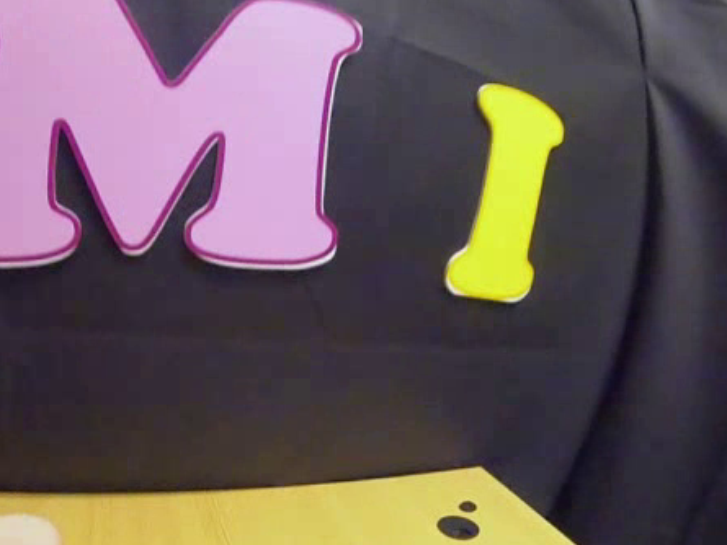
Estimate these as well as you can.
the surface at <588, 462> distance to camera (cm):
77
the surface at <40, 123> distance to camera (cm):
35
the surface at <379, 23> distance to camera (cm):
49
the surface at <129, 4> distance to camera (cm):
36
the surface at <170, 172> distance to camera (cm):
41
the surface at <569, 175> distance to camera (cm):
65
